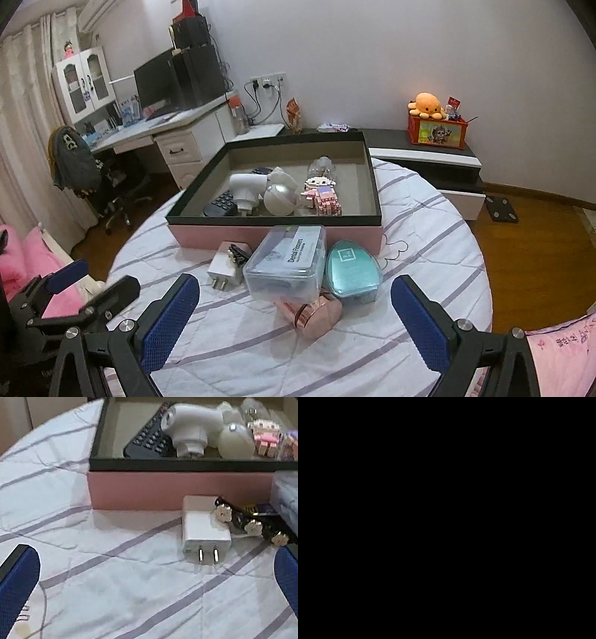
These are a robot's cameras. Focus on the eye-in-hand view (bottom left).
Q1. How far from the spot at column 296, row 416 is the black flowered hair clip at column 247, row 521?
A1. About 24.0 cm.

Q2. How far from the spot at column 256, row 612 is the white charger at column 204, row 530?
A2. About 8.1 cm.

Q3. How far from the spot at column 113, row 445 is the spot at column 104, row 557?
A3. About 15.2 cm.

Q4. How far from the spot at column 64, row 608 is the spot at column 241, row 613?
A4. About 13.3 cm.

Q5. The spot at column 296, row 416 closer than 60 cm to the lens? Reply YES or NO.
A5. YES.

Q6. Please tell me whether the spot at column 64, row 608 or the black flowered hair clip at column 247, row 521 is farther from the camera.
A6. The black flowered hair clip at column 247, row 521.

